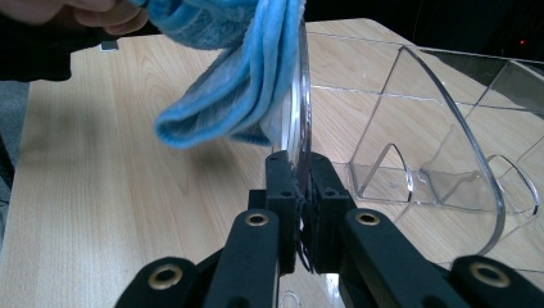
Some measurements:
Input: In terms of depth, which comes first from the camera: pixel (353,218) or pixel (35,49)?
Options: pixel (35,49) | pixel (353,218)
Output: pixel (353,218)
Input: What's the range from the camera to pixel (94,286)?
Options: 17.9cm | 10.9cm
Output: 17.9cm
Input: Range to pixel (217,53)?
Options: 25.3cm | 66.5cm | 41.0cm | 15.6cm
Output: 41.0cm
Input: Pixel (125,146): how much farther than pixel (37,261)?
Options: 4.8cm | 8.0cm
Output: 8.0cm
Input: i need the depth for pixel (94,273)
Options: 12.8cm | 18.4cm | 26.4cm | 37.9cm
Output: 18.4cm
Input: distance pixel (35,49) and pixel (217,53)
Options: 54.4cm | 26.0cm | 5.9cm | 12.4cm
Output: 26.0cm
Input: how far between pixel (94,286) and pixel (94,273)
Use cm.
Output: 0.9cm
